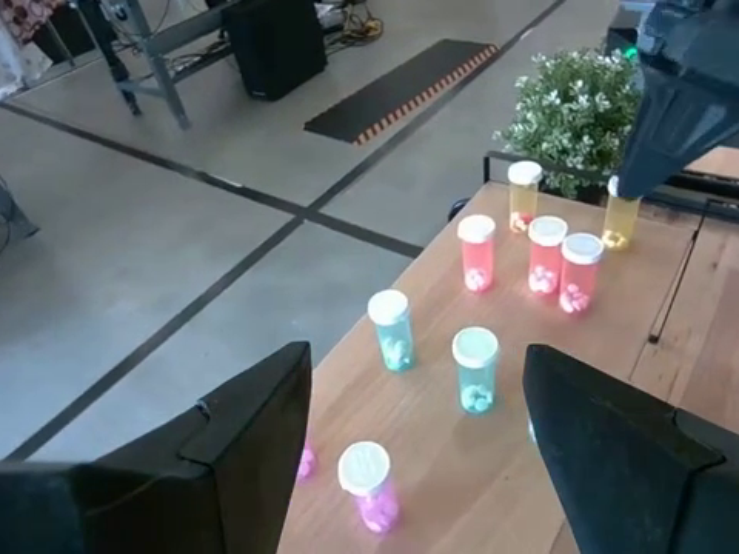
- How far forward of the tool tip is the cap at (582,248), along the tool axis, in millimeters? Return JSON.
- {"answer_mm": 243}
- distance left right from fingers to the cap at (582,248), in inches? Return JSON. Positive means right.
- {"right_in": 5.2}
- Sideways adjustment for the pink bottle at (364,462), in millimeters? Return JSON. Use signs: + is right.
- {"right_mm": -20}
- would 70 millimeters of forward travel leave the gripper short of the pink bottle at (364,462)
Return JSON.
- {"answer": true}
